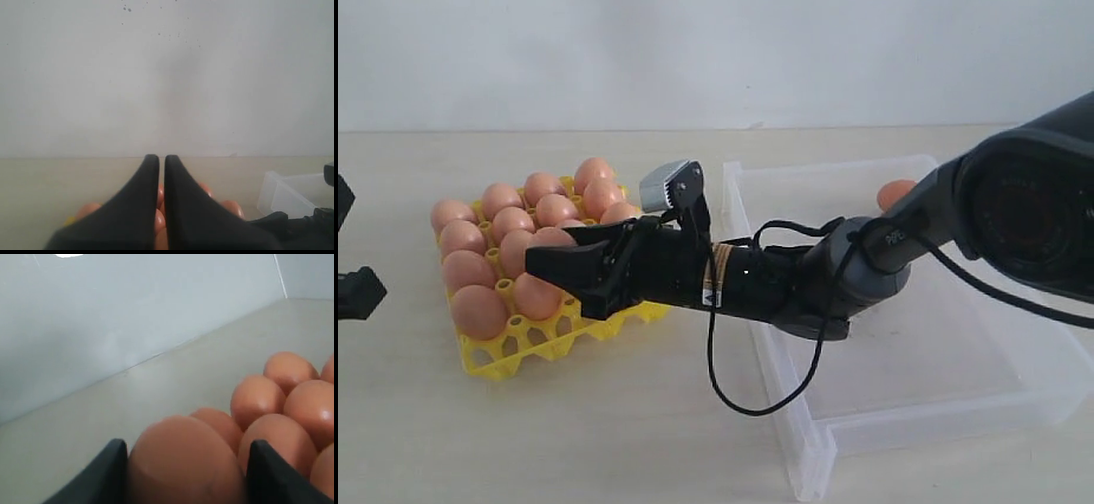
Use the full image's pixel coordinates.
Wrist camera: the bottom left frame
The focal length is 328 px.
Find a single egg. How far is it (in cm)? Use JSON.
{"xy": [182, 496], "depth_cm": 9.0}
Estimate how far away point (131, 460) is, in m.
0.105
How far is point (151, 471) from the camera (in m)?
0.096
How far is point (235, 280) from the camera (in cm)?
72.2
